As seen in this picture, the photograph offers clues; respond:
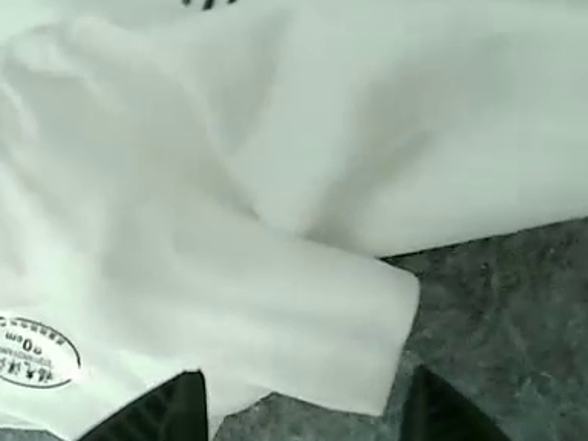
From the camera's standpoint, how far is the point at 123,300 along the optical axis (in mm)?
169

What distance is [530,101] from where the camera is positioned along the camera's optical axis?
0.575 ft

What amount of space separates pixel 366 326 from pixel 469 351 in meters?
0.070

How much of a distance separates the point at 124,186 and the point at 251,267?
3.7cm

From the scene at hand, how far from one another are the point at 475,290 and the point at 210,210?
0.298ft

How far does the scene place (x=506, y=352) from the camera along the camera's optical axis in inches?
8.89

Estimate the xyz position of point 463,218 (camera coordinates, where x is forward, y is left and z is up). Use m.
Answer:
(0.179, -0.042, 0.000)

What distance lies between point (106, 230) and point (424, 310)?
0.103 m

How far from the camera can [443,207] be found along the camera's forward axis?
0.583ft

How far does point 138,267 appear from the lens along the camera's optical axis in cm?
16.8

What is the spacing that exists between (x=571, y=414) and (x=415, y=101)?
129 mm

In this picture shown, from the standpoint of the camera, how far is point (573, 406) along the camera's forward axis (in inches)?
9.27

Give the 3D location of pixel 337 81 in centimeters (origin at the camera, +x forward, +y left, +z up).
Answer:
(16.8, -1.0, 3.2)

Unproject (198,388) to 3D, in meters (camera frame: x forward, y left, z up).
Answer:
(0.125, 0.017, -0.031)

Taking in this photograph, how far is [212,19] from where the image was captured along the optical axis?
17.4cm

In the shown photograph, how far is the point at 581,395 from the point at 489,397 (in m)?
0.030

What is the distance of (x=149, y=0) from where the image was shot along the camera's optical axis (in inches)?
6.98

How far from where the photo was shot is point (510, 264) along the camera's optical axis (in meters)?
0.214
